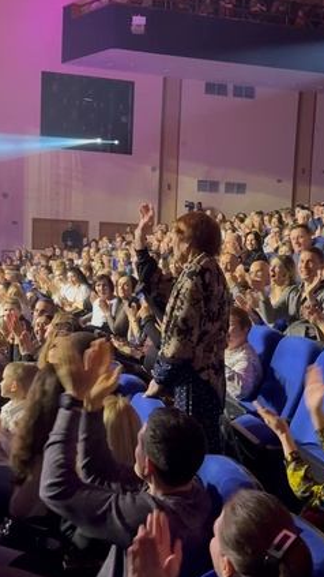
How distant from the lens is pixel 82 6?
9.67 m

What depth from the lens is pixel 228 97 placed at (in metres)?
10.6

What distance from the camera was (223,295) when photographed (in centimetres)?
158

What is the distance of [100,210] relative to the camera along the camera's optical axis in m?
10.5

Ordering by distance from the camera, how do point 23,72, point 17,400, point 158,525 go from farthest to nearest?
point 23,72 → point 17,400 → point 158,525

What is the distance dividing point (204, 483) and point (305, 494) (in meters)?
0.23

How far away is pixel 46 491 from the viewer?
44.4 inches

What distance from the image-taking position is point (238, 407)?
212 centimetres

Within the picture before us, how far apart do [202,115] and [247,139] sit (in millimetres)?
765

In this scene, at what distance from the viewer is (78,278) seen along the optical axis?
4.49 metres

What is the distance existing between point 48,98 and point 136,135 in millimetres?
1322

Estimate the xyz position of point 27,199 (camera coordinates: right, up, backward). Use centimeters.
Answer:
(-189, 124, -1035)

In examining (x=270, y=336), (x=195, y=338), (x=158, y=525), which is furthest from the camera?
(x=270, y=336)

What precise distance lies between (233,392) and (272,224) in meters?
4.15

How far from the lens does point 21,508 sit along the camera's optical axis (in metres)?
1.36

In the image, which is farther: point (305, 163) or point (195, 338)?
point (305, 163)

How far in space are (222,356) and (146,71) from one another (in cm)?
884

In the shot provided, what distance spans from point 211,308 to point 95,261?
4.47 metres

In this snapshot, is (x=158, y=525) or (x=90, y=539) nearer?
(x=158, y=525)

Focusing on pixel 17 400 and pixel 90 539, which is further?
pixel 17 400

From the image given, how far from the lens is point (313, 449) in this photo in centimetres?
182

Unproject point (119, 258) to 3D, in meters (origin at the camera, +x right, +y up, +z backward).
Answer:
(-0.33, 0.23, -5.60)

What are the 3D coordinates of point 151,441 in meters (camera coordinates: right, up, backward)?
(-0.01, -0.21, -0.98)
